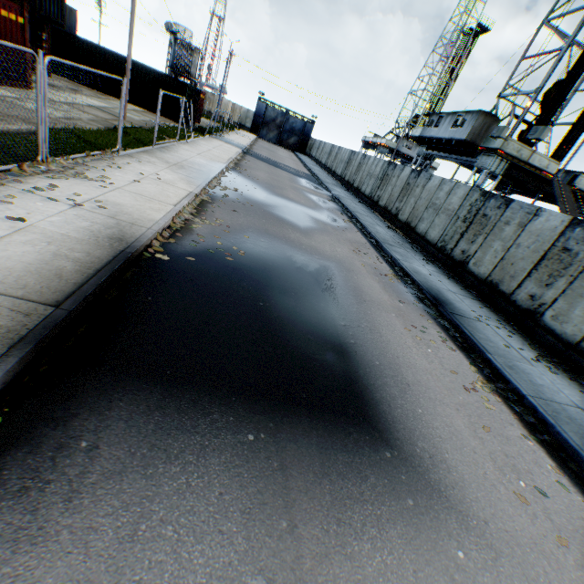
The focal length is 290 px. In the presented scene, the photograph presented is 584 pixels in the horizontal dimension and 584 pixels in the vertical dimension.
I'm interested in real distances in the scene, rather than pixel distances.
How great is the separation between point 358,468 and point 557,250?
952 cm

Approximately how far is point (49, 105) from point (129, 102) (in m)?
13.9

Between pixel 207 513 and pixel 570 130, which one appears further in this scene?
pixel 570 130

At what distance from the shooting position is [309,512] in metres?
2.65

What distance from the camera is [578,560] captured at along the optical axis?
127 inches

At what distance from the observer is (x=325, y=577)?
2289 mm

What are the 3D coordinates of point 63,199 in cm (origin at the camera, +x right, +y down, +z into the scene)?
(-442, -179, 564)

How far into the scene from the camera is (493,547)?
118 inches

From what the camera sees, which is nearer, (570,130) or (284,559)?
(284,559)

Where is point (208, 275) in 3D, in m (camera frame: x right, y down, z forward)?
(-1.59, -0.32, 5.58)

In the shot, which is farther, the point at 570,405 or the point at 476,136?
the point at 476,136

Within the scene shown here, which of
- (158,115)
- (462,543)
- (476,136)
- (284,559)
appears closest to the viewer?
(284,559)

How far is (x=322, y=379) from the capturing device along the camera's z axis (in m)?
4.23

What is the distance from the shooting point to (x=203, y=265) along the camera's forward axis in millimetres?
5848

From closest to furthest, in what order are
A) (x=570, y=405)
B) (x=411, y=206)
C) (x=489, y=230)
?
1. (x=570, y=405)
2. (x=489, y=230)
3. (x=411, y=206)

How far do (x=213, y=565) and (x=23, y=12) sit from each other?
20.2 metres

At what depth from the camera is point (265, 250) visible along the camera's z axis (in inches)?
304

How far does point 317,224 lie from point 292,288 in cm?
675

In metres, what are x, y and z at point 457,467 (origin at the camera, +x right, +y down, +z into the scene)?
(2.11, 2.24, 3.73)

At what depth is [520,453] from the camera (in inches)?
173

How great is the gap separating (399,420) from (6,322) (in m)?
4.76

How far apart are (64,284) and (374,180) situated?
76.5ft

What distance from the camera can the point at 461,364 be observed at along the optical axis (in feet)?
20.3
